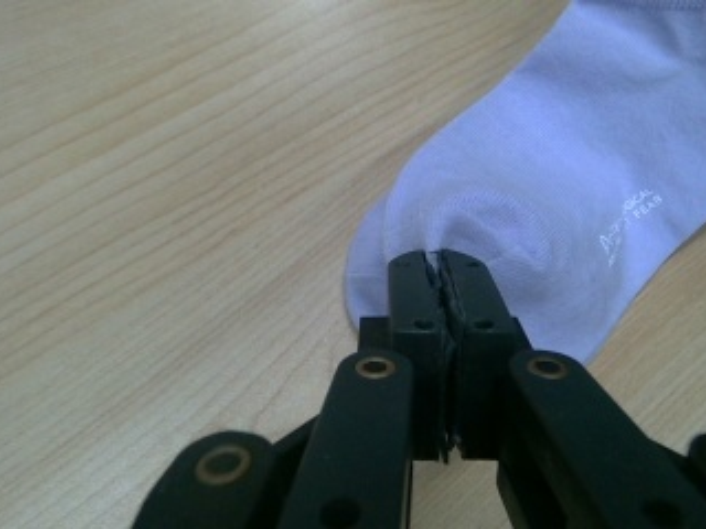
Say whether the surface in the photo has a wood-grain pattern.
Yes, it does.
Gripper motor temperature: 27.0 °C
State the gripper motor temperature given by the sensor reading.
The gripper motor temperature is 27.0 °C.
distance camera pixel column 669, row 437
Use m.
0.135 m.
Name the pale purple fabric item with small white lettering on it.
A sock.
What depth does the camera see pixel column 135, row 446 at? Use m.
0.135 m.
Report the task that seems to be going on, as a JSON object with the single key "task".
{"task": "gripping or handling a sock on a table"}
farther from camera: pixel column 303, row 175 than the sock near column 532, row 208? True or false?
True.
